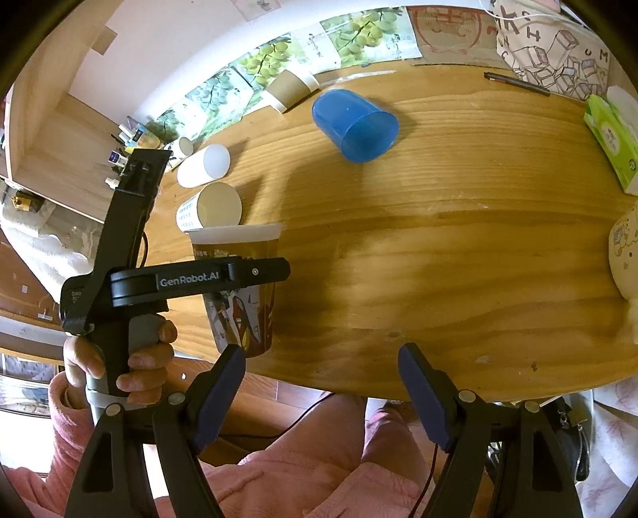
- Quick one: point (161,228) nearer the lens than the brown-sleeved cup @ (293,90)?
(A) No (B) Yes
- A
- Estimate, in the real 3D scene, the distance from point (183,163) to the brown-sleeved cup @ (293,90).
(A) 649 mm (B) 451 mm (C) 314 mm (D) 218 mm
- D
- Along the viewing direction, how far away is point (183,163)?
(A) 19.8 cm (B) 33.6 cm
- B
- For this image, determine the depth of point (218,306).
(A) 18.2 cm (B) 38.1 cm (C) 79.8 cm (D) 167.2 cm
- A
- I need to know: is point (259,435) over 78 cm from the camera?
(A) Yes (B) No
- A
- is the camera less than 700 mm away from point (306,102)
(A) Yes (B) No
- A
